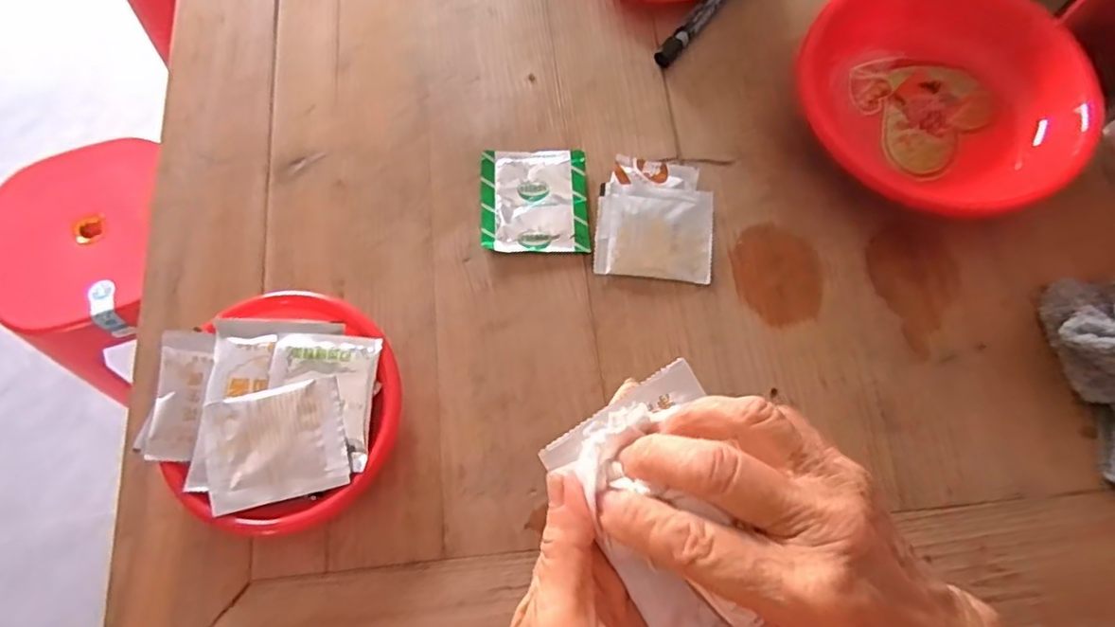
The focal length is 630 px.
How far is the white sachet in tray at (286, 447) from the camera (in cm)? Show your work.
Edge pixels: (205, 462), (344, 429)
Real size ≈ 8.3 cm
Size in pixels = sqrt((344 - 205)^2 + (462 - 429)^2) = 143 px
Depth = focal length * real size / size in pixels = 630 * 8.3 / 143 = 36.6 cm
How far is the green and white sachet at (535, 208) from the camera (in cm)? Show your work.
Edge pixels: (479, 201), (588, 201)
Real size ≈ 7.6 cm
Size in pixels = 588 - 479 = 109 px
Depth = focal length * real size / size in pixels = 630 * 7.6 / 109 = 43.9 cm
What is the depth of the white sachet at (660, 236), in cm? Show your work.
Edge pixels: (594, 236), (712, 236)
Real size ≈ 8.0 cm
Size in pixels = 712 - 594 = 118 px
Depth = focal length * real size / size in pixels = 630 * 8.0 / 118 = 42.7 cm
